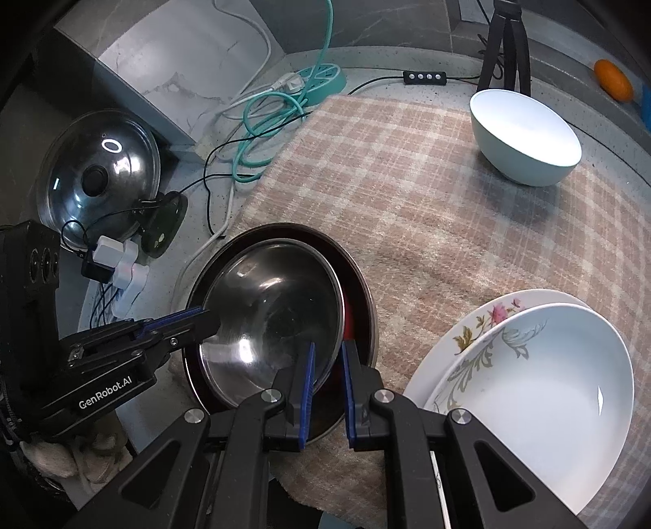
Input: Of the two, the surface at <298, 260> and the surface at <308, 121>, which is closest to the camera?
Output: The surface at <298, 260>.
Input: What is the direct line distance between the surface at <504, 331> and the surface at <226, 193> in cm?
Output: ~38.5 centimeters.
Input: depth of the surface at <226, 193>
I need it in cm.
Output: ~35.0 centimeters.
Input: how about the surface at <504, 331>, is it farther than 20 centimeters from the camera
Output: Nope.
